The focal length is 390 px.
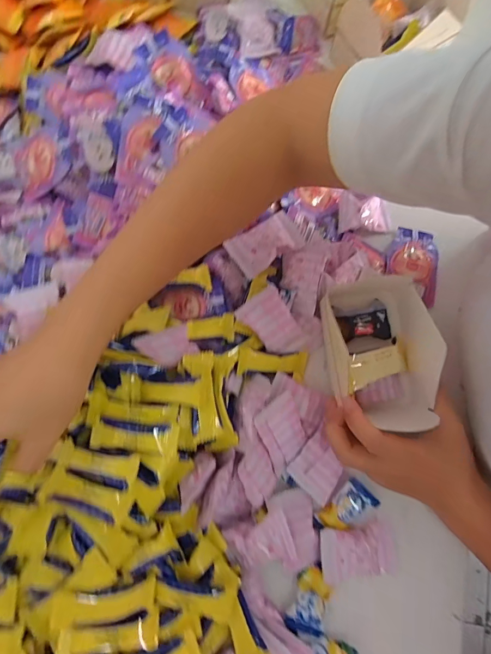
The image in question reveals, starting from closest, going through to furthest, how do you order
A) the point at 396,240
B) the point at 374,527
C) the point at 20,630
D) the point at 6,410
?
the point at 6,410, the point at 20,630, the point at 374,527, the point at 396,240

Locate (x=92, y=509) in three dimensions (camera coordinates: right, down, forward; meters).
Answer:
(-0.111, 0.133, 0.288)

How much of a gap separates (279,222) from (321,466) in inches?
8.77

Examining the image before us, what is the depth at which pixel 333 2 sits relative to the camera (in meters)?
0.395

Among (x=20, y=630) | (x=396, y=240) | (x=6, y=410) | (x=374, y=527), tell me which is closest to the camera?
(x=6, y=410)

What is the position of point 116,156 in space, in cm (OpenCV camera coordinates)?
(-11.2, -14.9, 33.8)

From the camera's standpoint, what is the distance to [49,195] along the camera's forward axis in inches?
14.40

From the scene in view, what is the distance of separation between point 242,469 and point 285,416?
5.6cm

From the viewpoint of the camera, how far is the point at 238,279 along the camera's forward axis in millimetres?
358

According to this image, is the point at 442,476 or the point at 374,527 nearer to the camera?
the point at 442,476

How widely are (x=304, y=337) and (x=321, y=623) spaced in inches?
9.41

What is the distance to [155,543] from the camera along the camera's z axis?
0.291 m

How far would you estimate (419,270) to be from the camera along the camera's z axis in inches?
14.70

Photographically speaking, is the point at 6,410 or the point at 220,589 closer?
the point at 6,410

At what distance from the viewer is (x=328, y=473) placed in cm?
33.9

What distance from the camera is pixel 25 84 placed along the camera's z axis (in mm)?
373

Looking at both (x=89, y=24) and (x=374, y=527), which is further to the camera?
(x=89, y=24)

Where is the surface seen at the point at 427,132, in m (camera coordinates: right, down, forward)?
(0.096, -0.103, 0.200)

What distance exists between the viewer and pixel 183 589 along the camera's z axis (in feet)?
0.972

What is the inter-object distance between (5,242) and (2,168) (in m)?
0.076

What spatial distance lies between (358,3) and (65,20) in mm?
293

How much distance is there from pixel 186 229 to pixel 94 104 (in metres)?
0.170

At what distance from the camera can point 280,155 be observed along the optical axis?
0.246 m
